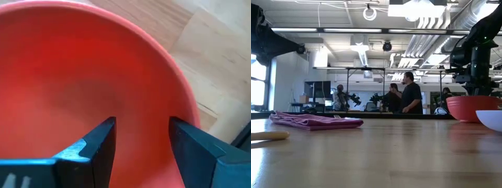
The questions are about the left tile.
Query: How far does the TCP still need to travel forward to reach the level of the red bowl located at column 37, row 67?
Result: roughly 3.0 cm
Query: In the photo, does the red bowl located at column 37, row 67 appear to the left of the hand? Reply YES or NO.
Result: YES
